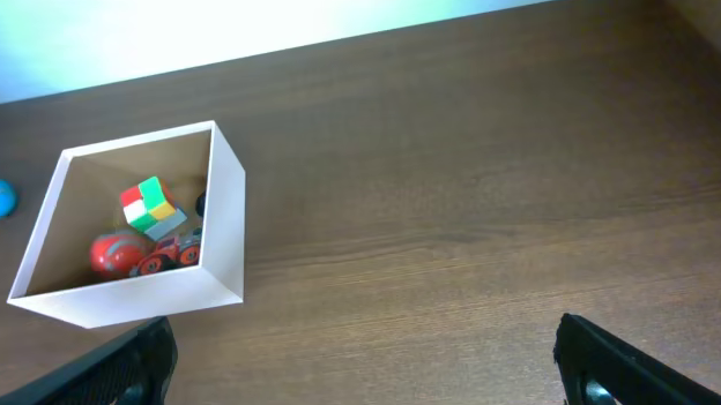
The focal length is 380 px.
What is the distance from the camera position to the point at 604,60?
55.4 cm

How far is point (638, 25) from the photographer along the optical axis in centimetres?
58.5

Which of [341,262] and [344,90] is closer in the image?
[341,262]

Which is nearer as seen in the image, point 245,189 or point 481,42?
point 245,189

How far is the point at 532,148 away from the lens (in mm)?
485

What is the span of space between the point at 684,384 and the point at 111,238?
48.7 cm

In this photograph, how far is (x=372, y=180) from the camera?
48.6 cm

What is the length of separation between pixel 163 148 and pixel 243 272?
0.181m

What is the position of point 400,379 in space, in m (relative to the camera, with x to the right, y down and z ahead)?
(0.038, 0.170, 0.360)

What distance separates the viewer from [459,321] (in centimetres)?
38.2

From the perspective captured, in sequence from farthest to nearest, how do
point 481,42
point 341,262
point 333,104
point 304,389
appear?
point 481,42
point 333,104
point 341,262
point 304,389

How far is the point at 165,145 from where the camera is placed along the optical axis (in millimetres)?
448

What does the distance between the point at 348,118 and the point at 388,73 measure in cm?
11.1

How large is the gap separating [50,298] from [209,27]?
46.9 centimetres

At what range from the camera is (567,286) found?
1.272 ft

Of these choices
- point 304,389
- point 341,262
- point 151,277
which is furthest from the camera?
point 341,262

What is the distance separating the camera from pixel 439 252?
1.391 feet

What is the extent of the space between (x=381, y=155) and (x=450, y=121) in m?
0.109

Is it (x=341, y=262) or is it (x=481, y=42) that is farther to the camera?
(x=481, y=42)

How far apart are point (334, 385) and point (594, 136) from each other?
436mm

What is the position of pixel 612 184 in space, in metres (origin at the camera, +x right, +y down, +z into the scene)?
(0.299, -0.022, 0.444)

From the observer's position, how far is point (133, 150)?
44.5cm

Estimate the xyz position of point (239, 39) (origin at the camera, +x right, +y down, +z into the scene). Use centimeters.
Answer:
(-20.8, -28.0, 63.8)
